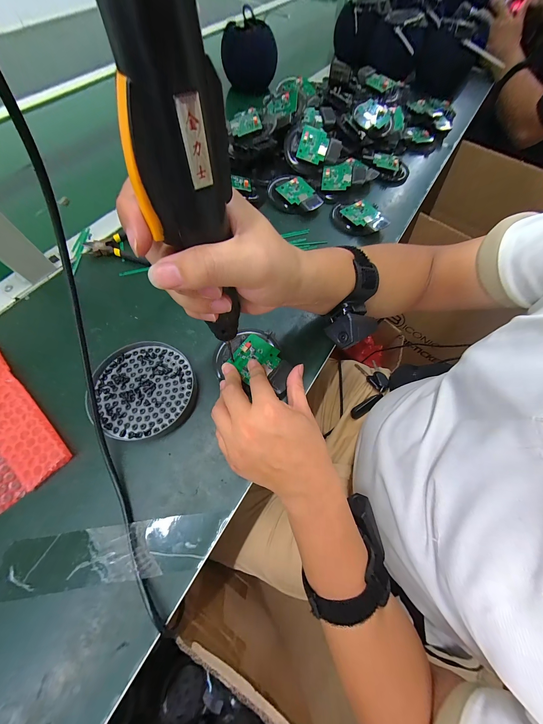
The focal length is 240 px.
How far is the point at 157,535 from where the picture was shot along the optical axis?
23.1cm

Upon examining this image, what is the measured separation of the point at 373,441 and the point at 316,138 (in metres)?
0.566

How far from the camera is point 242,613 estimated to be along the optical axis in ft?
1.269

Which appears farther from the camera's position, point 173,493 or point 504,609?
point 173,493

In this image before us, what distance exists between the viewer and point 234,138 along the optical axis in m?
0.436

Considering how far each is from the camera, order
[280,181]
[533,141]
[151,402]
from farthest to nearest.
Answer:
[533,141], [280,181], [151,402]

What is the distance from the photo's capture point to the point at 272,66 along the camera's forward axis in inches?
24.12

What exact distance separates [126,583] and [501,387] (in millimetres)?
379

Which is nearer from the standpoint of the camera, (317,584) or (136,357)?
(317,584)

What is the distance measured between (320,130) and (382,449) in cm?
59.7

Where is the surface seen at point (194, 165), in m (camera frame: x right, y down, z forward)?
(-0.034, -0.086, 0.105)

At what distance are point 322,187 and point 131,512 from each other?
58.6cm

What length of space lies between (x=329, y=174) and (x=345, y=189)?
4.4 cm

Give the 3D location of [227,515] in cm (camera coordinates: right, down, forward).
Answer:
(-4.4, 15.5, 24.1)

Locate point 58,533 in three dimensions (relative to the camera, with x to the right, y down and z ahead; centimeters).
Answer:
(-20.6, 16.5, 23.0)

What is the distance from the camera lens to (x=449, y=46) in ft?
2.124

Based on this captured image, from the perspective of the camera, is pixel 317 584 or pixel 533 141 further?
pixel 533 141

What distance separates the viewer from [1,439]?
25.0 centimetres

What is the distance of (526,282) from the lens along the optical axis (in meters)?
0.234

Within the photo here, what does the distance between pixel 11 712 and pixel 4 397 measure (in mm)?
262

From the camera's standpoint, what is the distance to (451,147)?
1.863ft

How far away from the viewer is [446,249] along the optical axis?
29.8 cm

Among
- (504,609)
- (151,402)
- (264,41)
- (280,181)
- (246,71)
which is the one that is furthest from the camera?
(246,71)
